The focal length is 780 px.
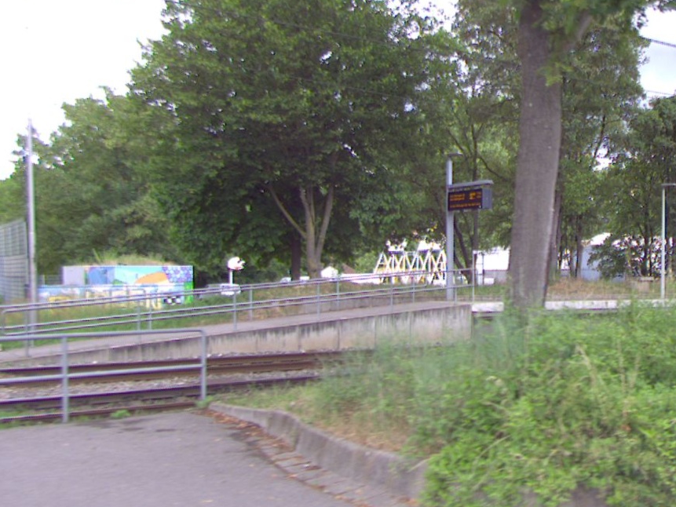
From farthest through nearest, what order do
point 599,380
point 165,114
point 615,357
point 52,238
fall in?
point 52,238
point 165,114
point 615,357
point 599,380

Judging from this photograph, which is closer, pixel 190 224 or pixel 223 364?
pixel 223 364

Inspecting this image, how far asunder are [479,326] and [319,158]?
20004 mm

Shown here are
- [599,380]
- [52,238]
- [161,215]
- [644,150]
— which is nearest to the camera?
[599,380]

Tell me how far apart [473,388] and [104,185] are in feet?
187

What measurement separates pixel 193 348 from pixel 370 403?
11.9 metres

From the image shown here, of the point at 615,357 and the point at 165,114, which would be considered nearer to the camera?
the point at 615,357

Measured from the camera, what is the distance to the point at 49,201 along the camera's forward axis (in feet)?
190

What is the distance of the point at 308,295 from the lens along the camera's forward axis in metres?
21.0

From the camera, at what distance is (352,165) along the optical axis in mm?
22440

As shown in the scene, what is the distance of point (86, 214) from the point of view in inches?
2281

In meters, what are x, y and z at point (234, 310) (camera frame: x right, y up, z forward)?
(-2.18, -1.21, 17.76)

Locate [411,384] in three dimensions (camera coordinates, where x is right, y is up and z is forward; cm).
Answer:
(55, -94, 578)

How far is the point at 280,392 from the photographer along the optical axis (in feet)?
31.6

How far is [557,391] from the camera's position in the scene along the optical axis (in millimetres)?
4891

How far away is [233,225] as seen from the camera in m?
23.9

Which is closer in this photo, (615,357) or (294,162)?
(615,357)

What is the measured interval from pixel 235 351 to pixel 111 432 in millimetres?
9360

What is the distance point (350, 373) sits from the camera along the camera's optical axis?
6801mm

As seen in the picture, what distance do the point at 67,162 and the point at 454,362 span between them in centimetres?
5705

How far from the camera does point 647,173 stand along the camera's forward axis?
34985 millimetres

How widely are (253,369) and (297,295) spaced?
654 centimetres

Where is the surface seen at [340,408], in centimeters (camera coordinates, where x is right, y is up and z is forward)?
(3, -125, 656)
